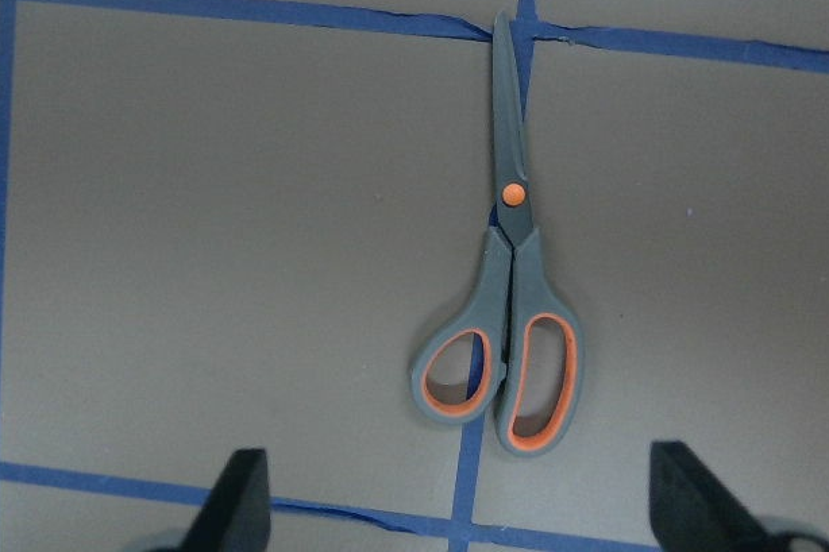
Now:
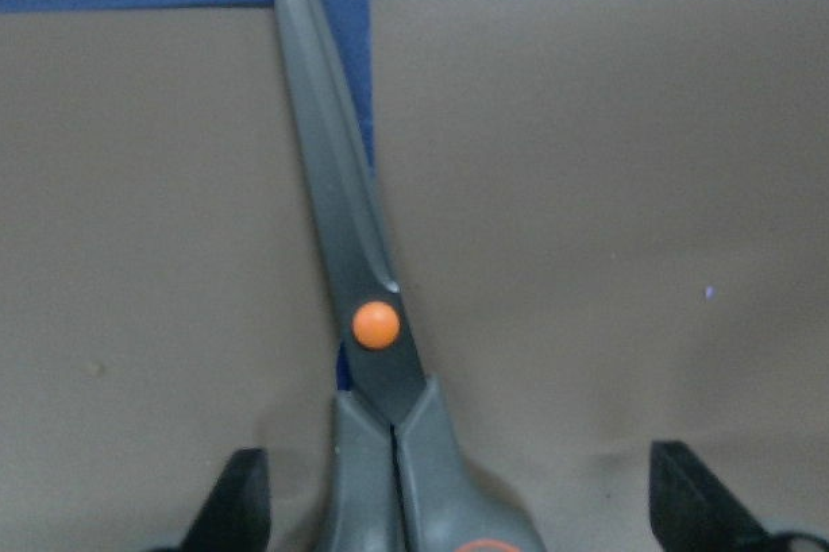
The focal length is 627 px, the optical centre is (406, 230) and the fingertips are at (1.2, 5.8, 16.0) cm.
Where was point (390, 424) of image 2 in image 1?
[512, 246]
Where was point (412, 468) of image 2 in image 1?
[519, 270]
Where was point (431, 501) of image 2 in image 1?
[526, 287]
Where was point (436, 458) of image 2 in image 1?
[532, 266]
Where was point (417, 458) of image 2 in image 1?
[523, 265]
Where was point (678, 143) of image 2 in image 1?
[682, 132]
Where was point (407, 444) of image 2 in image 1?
[518, 257]
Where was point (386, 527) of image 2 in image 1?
[502, 295]
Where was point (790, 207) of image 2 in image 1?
[739, 173]
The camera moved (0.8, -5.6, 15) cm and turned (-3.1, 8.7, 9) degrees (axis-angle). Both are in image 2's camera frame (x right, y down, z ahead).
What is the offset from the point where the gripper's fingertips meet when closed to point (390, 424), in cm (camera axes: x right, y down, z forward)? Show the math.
In image 1: (512, 246)
Lens distortion: small
Corrected for the turn = (512, 246) rotated by (3.1, -8.7, -9) degrees = (415, 203)
Disparity in y = 203 - 424 = -221 px
Pixels from centre = 203 - 230 = -27 px
Depth = (focal length * move down - pixels from centre * move ahead) / disparity = (627 * (-5.6) - (-27) * 15) / (-221) = (-3511.2 - (-405)) / (-221) = -3106.2 / (-221) = 14.1 cm
Right of the camera = (x - centre x) * depth / focal length = (390 - 406) * 14.1 / 627 = -0.4 cm
Down from the camera = (y - centre y) * depth / focal length = (424 - 230) * 14.1 / 627 = 4.4 cm
Offset = (right, down, depth) - fingertips = (-0.4, 4.4, 14.1) - (1.2, 5.8, 16.0) = (-1.6, -1.4, -1.9) cm
Between the fingers? maybe
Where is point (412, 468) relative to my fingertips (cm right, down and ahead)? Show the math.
In image 1: (519, 270)
Lens distortion: small
Corrected for the turn = (519, 270) rotated by (3.1, -8.7, -9) degrees = (425, 225)
Disparity in y = 225 - 468 = -243 px
Pixels from centre = 225 - 230 = -5 px
Depth = (focal length * move down - pixels from centre * move ahead) / disparity = (627 * (-5.6) - (-5) * 15) / (-243) = (-3511.2 - (-75)) / (-243) = -3436.2 / (-243) = 14.1 cm
Right of the camera = (x - centre x) * depth / focal length = (412 - 406) * 14.1 / 627 = 0.1 cm
Down from the camera = (y - centre y) * depth / focal length = (468 - 230) * 14.1 / 627 = 5.4 cm
Offset = (right, down, depth) - fingertips = (0.1, 5.4, 14.1) - (1.2, 5.8, 16.0) = (-1.1, -0.4, -1.9) cm
Between the fingers? yes
